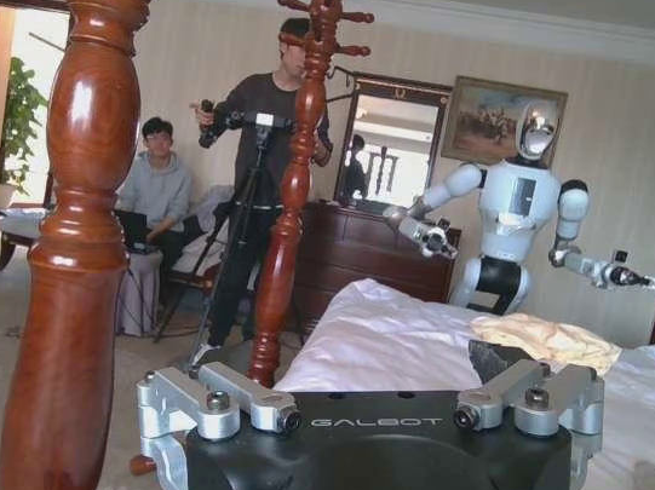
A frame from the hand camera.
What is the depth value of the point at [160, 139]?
3.11 m

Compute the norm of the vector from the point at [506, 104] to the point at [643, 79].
0.97 m

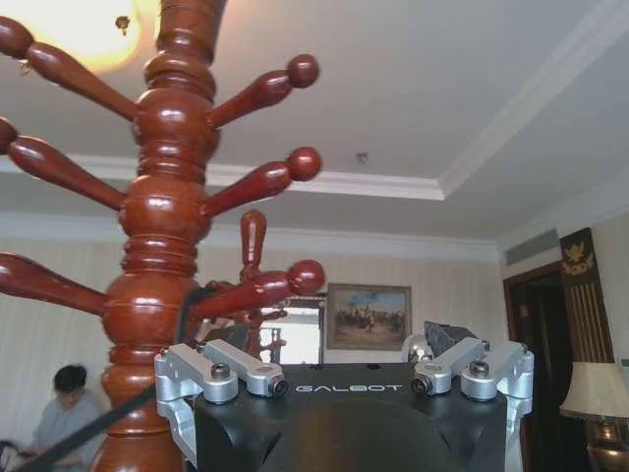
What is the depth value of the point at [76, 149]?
2.65 m

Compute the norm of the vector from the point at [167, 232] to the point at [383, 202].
2.83 m

